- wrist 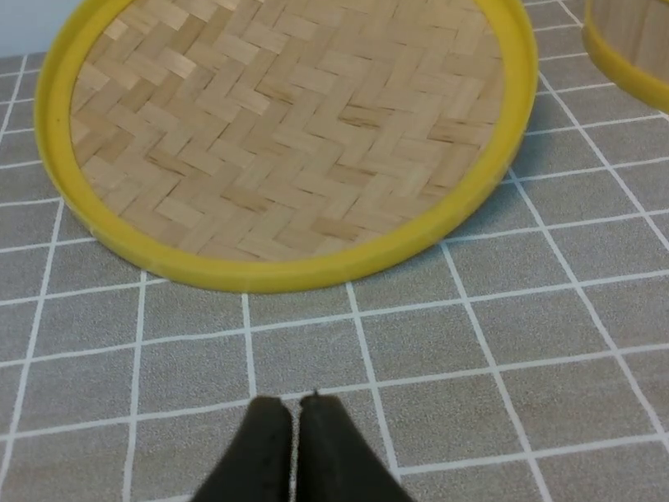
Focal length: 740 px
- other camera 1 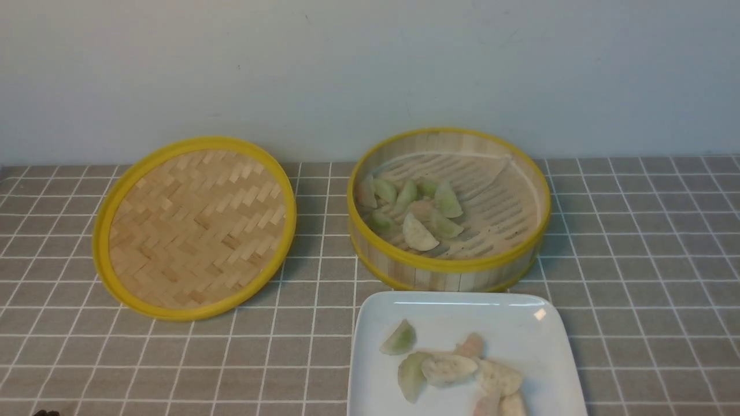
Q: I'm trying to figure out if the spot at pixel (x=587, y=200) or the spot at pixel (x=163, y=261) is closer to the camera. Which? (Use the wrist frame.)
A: The spot at pixel (x=163, y=261) is nearer.
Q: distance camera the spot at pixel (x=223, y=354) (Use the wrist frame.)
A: Roughly 30.6 centimeters from the viewpoint.
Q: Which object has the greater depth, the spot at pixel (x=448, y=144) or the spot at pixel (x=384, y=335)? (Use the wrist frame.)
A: The spot at pixel (x=448, y=144) sits farther back.
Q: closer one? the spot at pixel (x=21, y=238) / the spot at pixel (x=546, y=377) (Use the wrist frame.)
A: That's the spot at pixel (x=546, y=377).
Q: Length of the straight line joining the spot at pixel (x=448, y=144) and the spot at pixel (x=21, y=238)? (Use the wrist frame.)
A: Around 21.6 centimeters.
